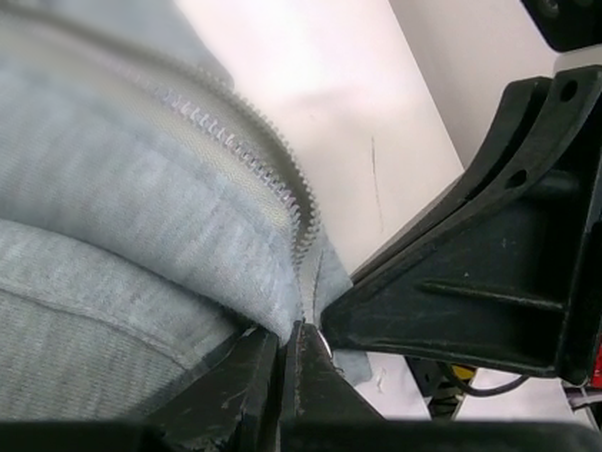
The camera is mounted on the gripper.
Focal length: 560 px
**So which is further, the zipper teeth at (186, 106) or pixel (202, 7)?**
Pixel (202, 7) is farther.

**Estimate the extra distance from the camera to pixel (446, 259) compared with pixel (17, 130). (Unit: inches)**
About 2.5 in.

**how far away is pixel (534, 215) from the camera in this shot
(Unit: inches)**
It's about 7.3 in away.

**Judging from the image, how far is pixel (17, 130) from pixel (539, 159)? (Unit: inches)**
Looks like 5.8 in.

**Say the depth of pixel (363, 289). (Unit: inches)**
About 7.1 in.

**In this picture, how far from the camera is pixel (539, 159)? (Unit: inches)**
Estimated at 7.0 in.

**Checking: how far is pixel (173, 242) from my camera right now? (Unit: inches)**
Roughly 4.9 in.

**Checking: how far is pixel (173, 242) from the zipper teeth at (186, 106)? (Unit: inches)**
Roughly 1.3 in in a straight line.

